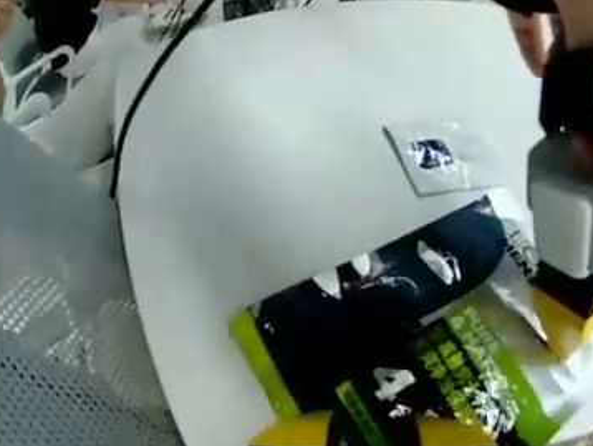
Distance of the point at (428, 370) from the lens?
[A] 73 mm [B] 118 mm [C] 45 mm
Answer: B
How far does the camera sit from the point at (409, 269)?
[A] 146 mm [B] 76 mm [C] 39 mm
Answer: A
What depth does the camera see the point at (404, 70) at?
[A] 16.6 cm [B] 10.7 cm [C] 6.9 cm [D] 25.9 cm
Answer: D
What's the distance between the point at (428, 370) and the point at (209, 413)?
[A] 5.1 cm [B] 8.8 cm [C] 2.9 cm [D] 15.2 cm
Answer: B
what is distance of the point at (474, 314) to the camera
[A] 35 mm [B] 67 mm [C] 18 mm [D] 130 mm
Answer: D
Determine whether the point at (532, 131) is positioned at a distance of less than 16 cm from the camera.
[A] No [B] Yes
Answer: A
